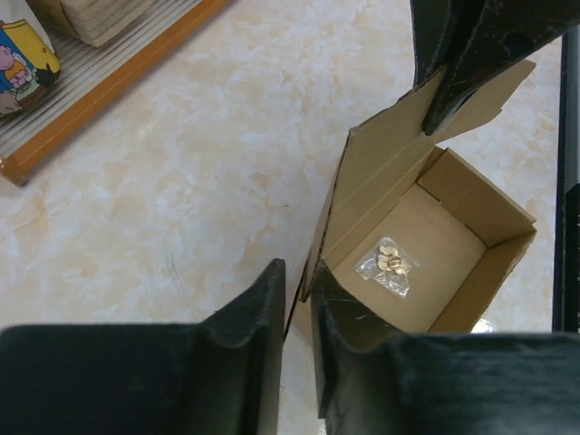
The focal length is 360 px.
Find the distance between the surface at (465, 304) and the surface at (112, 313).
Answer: 27.5 cm
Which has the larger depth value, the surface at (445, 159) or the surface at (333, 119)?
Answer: the surface at (333, 119)
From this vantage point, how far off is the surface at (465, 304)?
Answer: 26.7 cm
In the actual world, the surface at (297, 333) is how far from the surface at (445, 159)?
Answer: 18.3 cm
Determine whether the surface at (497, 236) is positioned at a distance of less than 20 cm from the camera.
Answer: nope
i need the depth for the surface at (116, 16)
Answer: 38.9 cm
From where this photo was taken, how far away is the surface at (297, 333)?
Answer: 27.8 cm
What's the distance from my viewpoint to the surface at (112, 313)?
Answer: 28.1 cm
